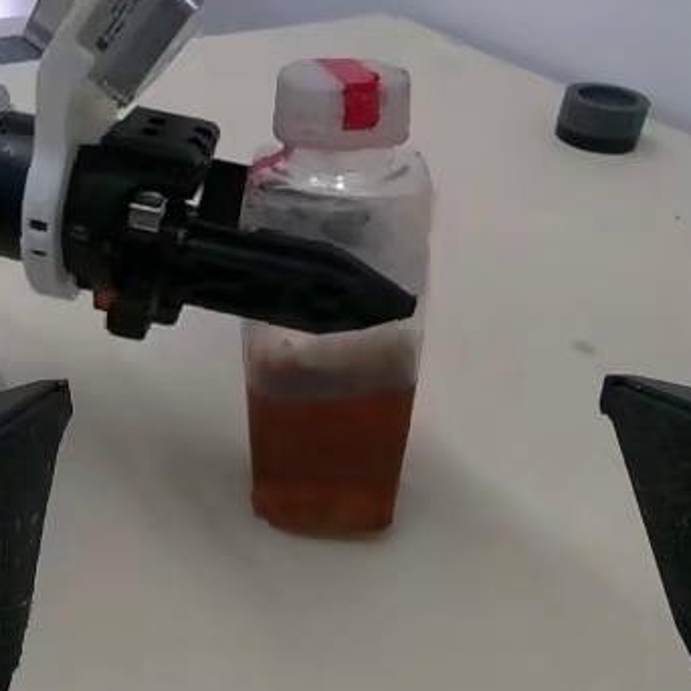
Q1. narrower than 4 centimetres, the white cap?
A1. yes

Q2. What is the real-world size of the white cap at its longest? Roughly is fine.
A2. Approximately 4 centimetres.

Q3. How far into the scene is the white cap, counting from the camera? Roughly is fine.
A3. 22 centimetres.

